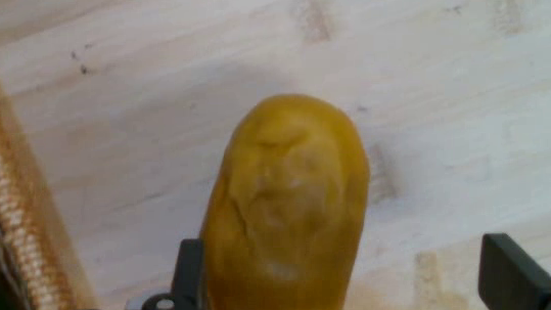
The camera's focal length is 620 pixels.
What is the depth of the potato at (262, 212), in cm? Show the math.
Real span ≈ 5.1 cm
Endpoints: (209, 198), (359, 238)
Span in the image = sqrt((359 - 209)^2 + (238 - 198)^2) = 155 px
Depth = focal length * real span / span in the image = 620 * 5.1 / 155 = 20.4 cm
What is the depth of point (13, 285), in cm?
23.8
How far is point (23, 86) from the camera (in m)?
0.278
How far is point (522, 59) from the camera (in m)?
0.253
